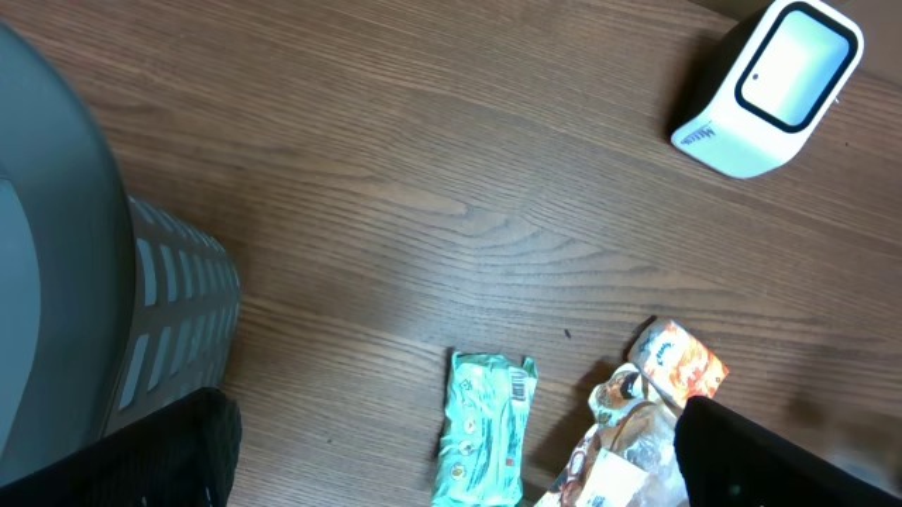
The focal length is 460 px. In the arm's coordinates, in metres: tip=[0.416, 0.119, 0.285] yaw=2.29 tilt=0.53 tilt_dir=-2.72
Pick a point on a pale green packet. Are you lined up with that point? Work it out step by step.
Pale green packet: at (489, 385)
Spot straight below the gripper: (392, 312)
Offset right in the image ≈ 0.077 m
Offset up in the image ≈ -0.057 m
Image right, in the arm's axes = (cos(yaw), sin(yaw)) = (cos(2.29), sin(2.29)) = (-0.659, 0.752)
Image up, in the arm's axes = (-sin(yaw), cos(yaw)) = (-0.752, -0.659)
Move = offset right × image right + offset up × image up = 0.077 × (-0.659, 0.752) + (-0.057) × (-0.752, -0.659) = (-0.008, 0.095) m
Goal = tip + move = (0.416, 0.119) + (-0.008, 0.095) = (0.408, 0.214) m
Length of the move = √((-0.008)² + 0.095²) = 0.095 m
Lined up (within 0.02 m)? 0.095 ≥ 0.02, so no
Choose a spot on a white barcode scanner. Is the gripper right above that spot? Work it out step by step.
White barcode scanner: at (787, 57)
Spot straight below the gripper: (392, 312)
Offset right in the image ≈ 0.303 m
Offset up in the image ≈ 0.205 m
Image right, in the arm's axes = (cos(yaw), sin(yaw)) = (cos(2.29), sin(2.29)) = (-0.659, 0.752)
Image up, in the arm's axes = (-sin(yaw), cos(yaw)) = (-0.752, -0.659)
Move = offset right × image right + offset up × image up = 0.303 × (-0.659, 0.752) + 0.205 × (-0.752, -0.659) = (-0.354, 0.093) m
Goal = tip + move = (0.416, 0.119) + (-0.354, 0.093) = (0.062, 0.212) m
Length of the move = √((-0.354)² + 0.093²) = 0.366 m
Lined up (within 0.02 m)? 0.366 ≥ 0.02, so no
